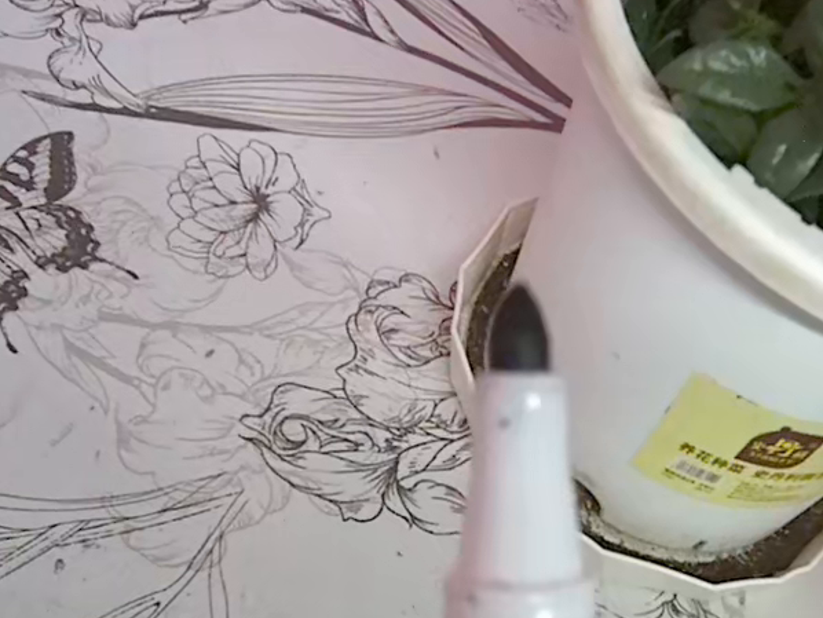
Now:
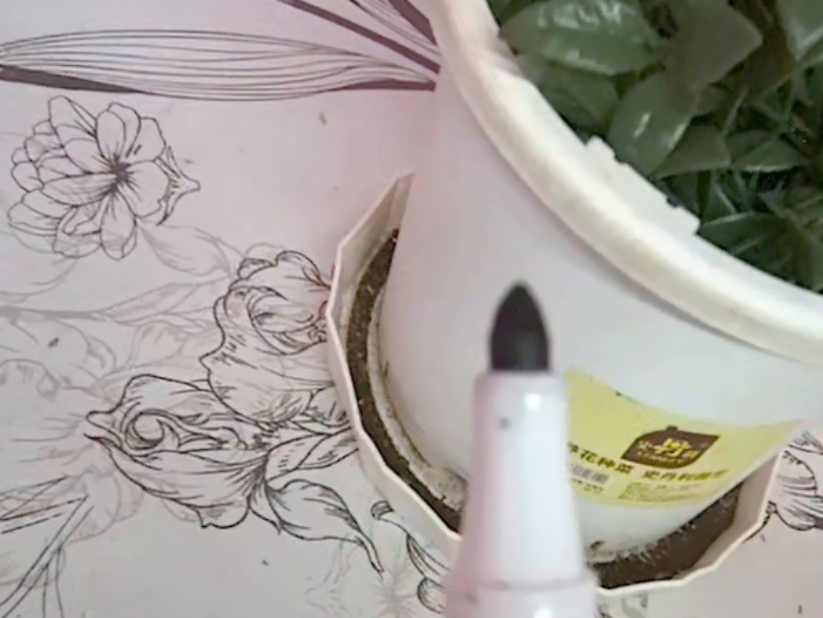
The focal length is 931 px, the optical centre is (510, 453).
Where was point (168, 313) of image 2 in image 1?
[307, 328]
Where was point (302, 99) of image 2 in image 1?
[417, 136]
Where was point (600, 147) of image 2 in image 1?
[742, 173]
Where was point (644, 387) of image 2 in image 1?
[764, 390]
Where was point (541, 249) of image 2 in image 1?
[679, 264]
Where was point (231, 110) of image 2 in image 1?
[356, 147]
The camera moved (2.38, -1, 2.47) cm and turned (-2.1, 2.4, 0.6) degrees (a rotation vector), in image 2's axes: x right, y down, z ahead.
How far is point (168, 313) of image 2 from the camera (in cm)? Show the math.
In image 1: (307, 328)
Lens distortion: small, but non-square pixels can throw off triangulation
Estimated depth ≈ 29.3 cm
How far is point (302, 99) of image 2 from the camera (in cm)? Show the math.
In image 1: (417, 136)
Lens distortion: small, but non-square pixels can throw off triangulation
Estimated depth ≈ 35.3 cm
